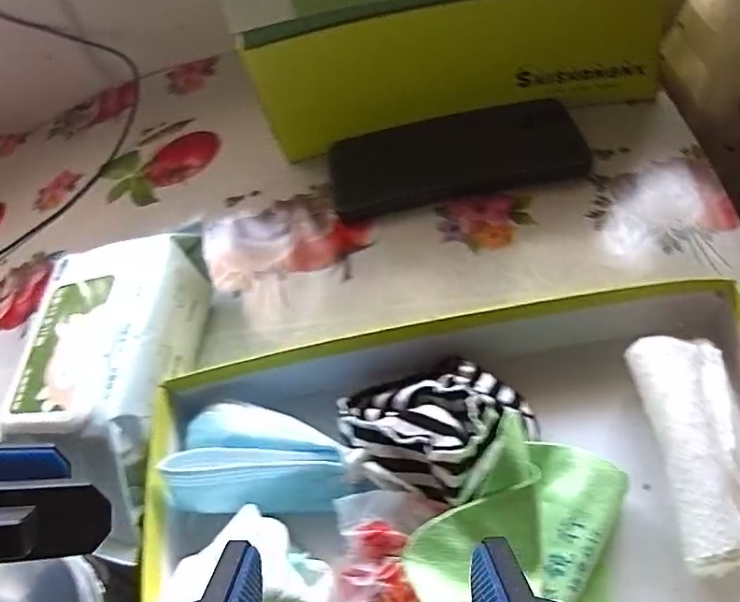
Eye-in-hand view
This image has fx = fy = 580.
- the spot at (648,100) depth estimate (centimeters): 37.0
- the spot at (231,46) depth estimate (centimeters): 51.7
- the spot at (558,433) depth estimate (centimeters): 24.0
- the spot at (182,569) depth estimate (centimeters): 21.3
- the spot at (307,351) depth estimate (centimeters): 26.1
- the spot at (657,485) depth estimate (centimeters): 21.4
